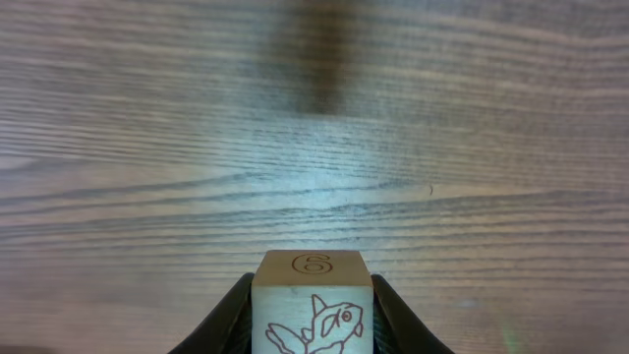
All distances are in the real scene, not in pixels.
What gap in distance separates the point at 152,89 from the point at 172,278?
12.8 cm

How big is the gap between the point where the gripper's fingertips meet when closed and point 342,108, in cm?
8.0

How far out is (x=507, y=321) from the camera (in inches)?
8.63

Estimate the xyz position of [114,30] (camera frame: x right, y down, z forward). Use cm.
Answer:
(-7.8, -5.8, 12.6)

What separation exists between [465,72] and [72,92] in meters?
0.170

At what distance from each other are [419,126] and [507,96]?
0.038m

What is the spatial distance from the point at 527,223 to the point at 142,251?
22.3 cm

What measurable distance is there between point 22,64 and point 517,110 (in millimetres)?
214

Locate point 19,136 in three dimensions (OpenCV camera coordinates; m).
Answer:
(-0.142, -0.019, 0.154)

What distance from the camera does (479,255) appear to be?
186mm

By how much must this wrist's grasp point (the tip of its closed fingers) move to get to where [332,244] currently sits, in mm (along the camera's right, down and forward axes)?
(12, 5, 91)

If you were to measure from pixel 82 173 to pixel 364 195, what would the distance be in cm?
14.7

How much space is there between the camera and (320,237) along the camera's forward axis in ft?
0.600

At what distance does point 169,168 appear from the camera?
0.528 feet

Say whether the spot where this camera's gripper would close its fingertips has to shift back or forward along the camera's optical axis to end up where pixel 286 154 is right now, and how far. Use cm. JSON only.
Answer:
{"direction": "forward", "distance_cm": 5.9}

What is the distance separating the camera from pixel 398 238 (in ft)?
0.593

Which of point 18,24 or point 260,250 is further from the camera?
point 260,250

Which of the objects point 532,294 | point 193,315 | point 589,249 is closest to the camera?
point 589,249

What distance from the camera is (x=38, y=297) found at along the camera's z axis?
0.225 m

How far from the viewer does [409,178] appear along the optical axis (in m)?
0.159

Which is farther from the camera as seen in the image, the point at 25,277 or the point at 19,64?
the point at 25,277

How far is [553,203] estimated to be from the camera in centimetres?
16.4

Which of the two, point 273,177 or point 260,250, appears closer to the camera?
point 273,177

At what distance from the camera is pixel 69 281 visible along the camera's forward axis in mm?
214

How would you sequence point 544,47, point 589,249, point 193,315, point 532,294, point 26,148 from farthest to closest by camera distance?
point 193,315
point 532,294
point 589,249
point 26,148
point 544,47

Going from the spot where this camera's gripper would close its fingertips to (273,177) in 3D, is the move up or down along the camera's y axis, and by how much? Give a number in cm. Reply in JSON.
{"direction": "up", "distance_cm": 3.4}

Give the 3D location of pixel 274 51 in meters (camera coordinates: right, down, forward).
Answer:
(-0.015, -0.050, 0.128)
